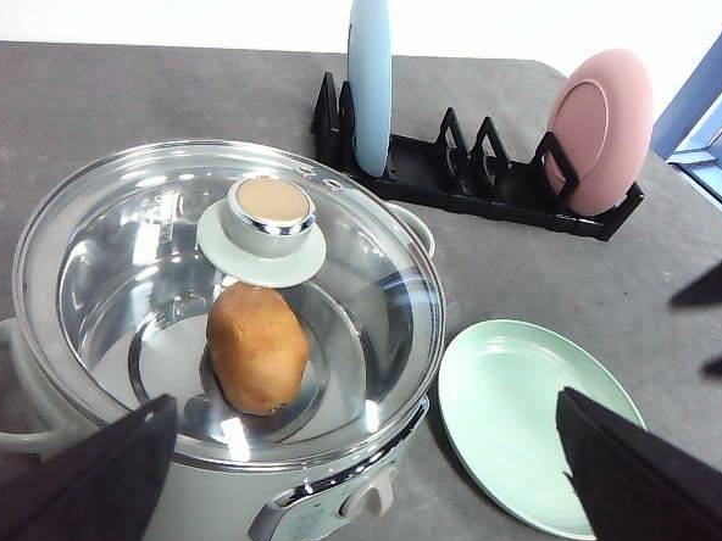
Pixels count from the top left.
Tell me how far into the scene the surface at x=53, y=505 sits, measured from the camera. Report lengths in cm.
Roughly 8.2 centimeters.
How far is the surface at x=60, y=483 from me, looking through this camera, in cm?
Roughly 8.7 centimeters.
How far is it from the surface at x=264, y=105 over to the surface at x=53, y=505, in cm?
Roughly 68.8 centimeters.
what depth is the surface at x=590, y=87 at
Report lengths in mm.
Roughly 667 millimeters.
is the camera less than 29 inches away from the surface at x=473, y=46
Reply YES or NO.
NO.
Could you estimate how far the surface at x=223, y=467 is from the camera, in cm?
Roughly 25.2 centimeters.
